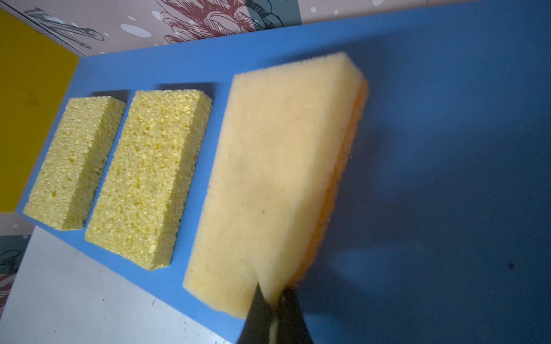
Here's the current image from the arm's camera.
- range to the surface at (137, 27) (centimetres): 41.5
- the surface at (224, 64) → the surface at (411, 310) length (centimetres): 19.0
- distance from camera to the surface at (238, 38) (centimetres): 16.3
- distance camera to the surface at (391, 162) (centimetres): 10.2
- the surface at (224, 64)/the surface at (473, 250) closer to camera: surface at (473, 250)
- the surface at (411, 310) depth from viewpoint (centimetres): 8.6
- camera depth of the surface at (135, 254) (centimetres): 13.0
